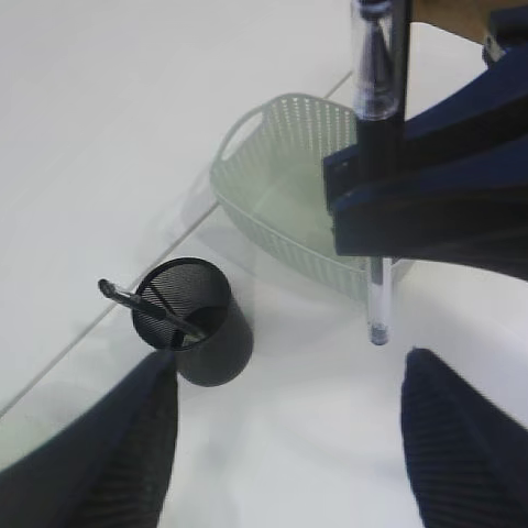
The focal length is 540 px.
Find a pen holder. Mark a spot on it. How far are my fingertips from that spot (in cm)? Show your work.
Where the fingertips would meet: pixel (290, 388), depth ~ 12.0 cm
Pen holder: pixel (197, 319), depth ~ 52.9 cm
Forward = object depth - fingertip depth = 52.9 - 12.0 = 40.9 cm
Right of the fingertips ~ -8.3 cm
Down from the fingertips ~ 4.0 cm
Distance = sqrt(forward**2 + right**2 + down**2) = sqrt(40.9**2 + (-8.3)**2 + 4.0**2) = 41.9 cm
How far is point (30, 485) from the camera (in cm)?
7.0
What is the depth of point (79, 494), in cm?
6.8
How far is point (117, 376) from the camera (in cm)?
52.3
